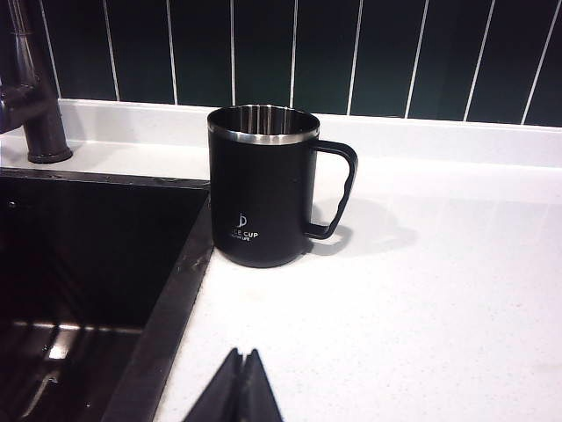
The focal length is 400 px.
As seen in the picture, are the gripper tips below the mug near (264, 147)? yes
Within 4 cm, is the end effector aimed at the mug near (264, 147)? yes
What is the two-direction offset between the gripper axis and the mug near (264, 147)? left 1.0 cm / down 2.5 cm
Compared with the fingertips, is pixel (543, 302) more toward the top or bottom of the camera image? top
